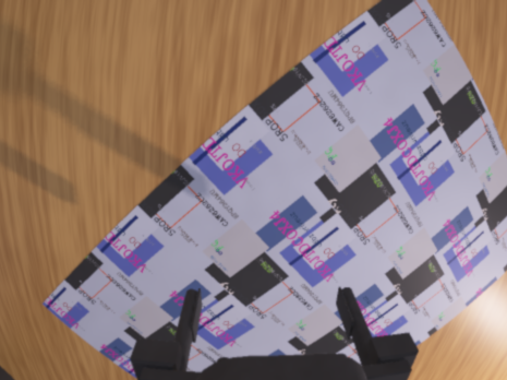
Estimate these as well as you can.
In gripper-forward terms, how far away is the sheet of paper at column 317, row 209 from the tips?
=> 3.4 cm
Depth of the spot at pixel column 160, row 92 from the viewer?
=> 14.7 cm
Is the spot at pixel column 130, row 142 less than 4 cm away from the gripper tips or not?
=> No
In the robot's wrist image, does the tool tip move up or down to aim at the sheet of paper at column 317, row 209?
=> Up
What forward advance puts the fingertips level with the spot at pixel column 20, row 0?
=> 3.2 cm
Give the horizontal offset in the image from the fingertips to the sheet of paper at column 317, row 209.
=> 2.6 cm right
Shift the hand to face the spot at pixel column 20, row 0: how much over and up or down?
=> 13.3 cm left and 15.1 cm up
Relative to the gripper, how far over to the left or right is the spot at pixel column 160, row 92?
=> 5.1 cm left
